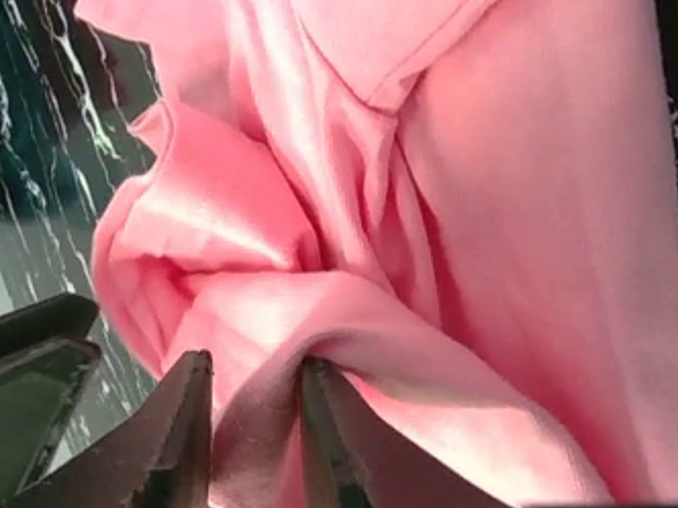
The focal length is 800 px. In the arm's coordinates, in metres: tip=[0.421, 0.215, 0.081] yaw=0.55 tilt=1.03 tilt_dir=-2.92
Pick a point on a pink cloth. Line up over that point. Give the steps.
Pink cloth: at (252, 407)
Going straight down, the gripper lands at: (372, 322)
Error right in the picture ≈ 0.004 m
Error up in the picture ≈ -0.003 m
Picture right, in the arm's axes = (cos(yaw), sin(yaw)) = (cos(0.55), sin(0.55)) = (0.853, 0.523)
Picture up, in the arm's axes = (-sin(yaw), cos(yaw)) = (-0.523, 0.853)
Move = error right · picture right + error up · picture up = 0.004 · (0.853, 0.523) + (-0.003) · (-0.523, 0.853) = (0.005, 0.000) m
Target = tip + move = (0.421, 0.215) + (0.005, 0.000) = (0.426, 0.215) m
Distance to move = √(0.005² + 0.000²) = 0.005 m
Lined up already (within 0.02 m)? 0.005 < 0.02, so yes
